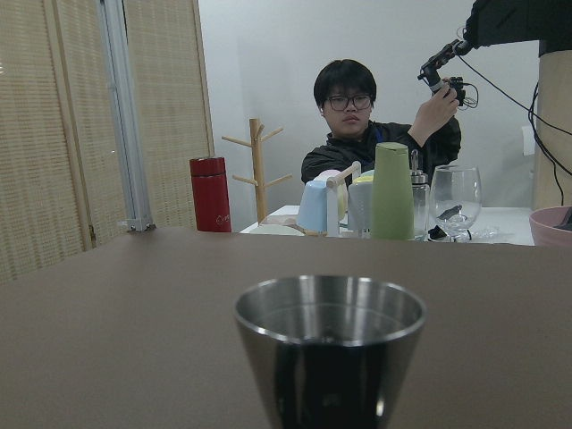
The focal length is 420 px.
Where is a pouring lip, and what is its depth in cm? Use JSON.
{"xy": [414, 326], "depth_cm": 19.5}
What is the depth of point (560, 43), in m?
0.962
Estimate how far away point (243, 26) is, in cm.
251.7
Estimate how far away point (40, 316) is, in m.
0.433
